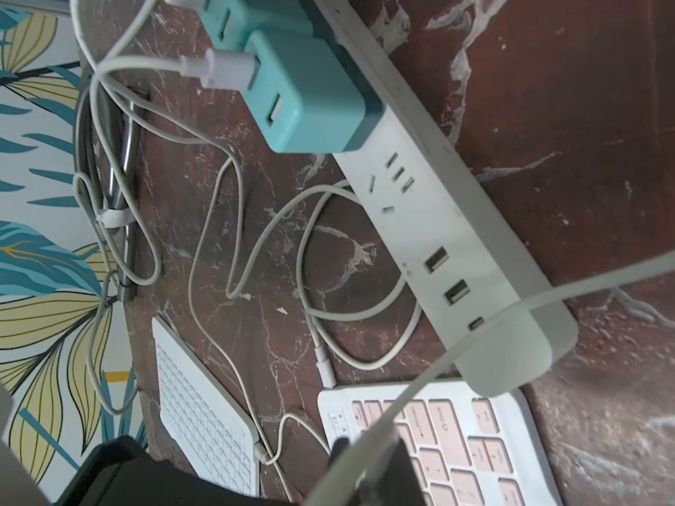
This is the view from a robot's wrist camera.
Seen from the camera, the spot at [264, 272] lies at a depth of 31 cm.
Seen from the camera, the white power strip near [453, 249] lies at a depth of 15 cm.
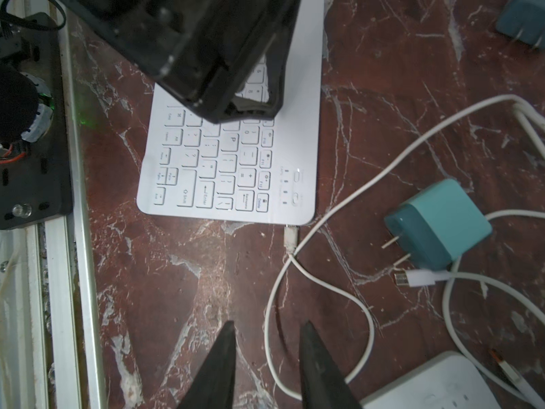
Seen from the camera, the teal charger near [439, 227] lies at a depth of 15 cm.
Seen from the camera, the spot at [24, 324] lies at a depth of 19 cm.
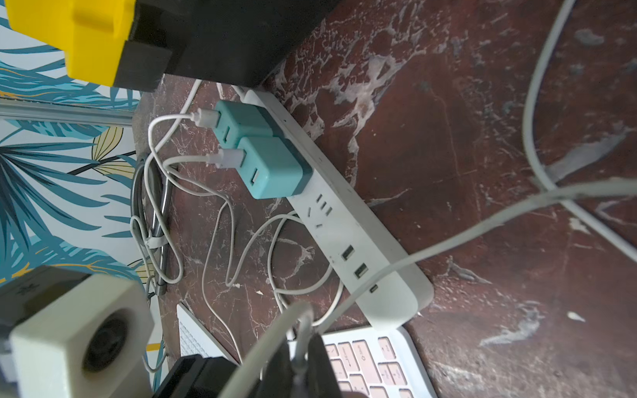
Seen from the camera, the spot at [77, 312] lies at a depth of 8 cm.
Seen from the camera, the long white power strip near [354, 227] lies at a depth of 18 cm.
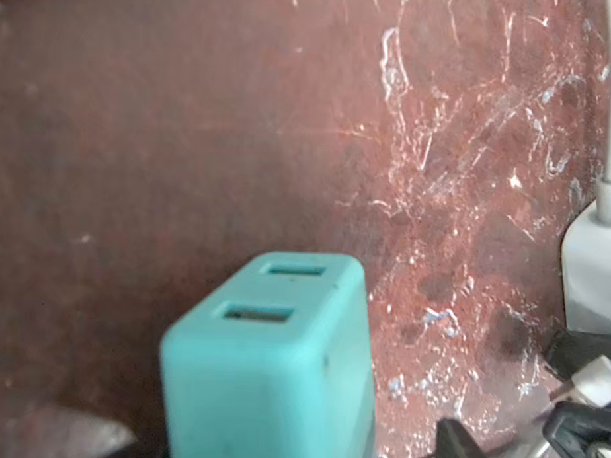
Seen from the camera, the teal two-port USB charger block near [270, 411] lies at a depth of 6 cm.
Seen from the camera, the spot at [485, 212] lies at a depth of 15 cm.
